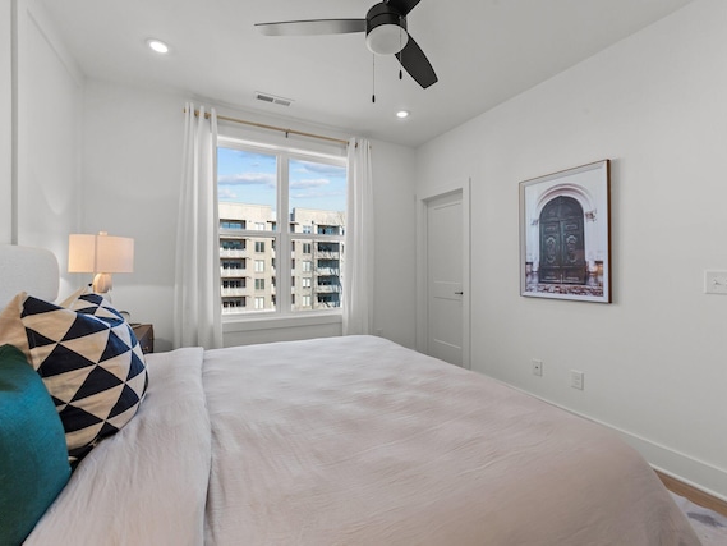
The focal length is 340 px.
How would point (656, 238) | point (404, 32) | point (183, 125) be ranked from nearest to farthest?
point (404, 32) → point (656, 238) → point (183, 125)

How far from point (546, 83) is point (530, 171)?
673 millimetres

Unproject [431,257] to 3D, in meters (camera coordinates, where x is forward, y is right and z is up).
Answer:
(4.06, 0.80, 0.18)

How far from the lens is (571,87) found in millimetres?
2519

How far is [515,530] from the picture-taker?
737mm

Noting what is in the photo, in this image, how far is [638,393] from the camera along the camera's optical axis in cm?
216

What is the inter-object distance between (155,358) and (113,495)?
114cm

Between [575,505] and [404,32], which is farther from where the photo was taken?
[404,32]

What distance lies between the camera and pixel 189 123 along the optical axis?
294cm

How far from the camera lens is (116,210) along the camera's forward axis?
280cm

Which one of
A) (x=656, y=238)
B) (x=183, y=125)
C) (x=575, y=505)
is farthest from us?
(x=183, y=125)

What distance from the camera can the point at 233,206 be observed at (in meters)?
3.33

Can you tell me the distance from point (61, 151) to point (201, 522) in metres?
2.77

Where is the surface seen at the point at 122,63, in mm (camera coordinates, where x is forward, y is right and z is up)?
(2509, -1779, 1544)

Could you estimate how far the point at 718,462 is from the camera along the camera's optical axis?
1819 millimetres

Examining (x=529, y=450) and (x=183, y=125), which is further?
(x=183, y=125)

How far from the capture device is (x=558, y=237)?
2597mm

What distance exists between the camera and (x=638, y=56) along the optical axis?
7.00ft

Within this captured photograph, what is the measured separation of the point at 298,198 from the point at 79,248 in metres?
1.95

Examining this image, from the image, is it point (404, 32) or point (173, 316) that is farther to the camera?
point (173, 316)

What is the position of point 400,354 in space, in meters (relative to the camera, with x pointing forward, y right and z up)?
(1.95, 0.21, -0.47)

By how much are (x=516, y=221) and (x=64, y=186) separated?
3475 mm

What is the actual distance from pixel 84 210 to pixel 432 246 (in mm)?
3317
